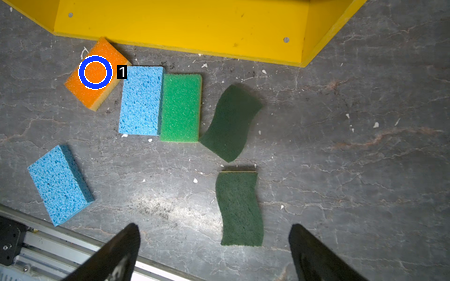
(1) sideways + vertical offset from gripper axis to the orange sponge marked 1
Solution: left by 8.7 inches, up by 2.4 inches
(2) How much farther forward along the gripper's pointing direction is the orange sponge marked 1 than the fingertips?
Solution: 10.3 inches
